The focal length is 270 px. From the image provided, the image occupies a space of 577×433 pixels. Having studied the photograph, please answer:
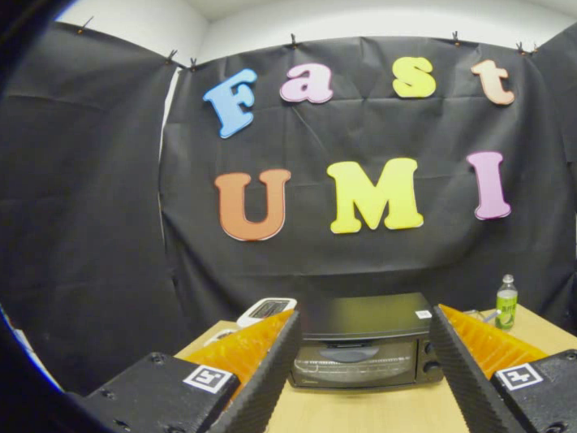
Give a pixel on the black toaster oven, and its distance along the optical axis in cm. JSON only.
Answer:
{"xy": [367, 340], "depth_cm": 39.5}

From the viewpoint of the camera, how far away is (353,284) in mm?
913

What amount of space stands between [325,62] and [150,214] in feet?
3.68

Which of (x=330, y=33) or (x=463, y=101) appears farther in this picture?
(x=330, y=33)

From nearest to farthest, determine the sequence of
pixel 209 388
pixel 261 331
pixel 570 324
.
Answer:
pixel 209 388 < pixel 261 331 < pixel 570 324

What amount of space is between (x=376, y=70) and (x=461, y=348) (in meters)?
1.30

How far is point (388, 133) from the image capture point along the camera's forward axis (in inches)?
38.99

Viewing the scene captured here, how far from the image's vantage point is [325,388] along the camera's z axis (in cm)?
44.2

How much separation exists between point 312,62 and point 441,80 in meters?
0.63

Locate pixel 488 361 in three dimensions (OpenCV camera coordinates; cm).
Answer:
(7.0, 6.6, 6.5)

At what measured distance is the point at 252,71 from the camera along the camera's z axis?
3.839ft

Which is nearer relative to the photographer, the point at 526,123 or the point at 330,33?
the point at 526,123

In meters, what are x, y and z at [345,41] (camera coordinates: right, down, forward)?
(0.207, -1.033, 1.071)

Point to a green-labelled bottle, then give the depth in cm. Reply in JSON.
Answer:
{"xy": [505, 302], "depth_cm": 47.5}

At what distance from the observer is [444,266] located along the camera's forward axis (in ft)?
2.75

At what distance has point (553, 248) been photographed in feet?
2.18

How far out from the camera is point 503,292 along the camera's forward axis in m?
0.49

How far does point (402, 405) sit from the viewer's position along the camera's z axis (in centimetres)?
35.0

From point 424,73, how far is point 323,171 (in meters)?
0.74
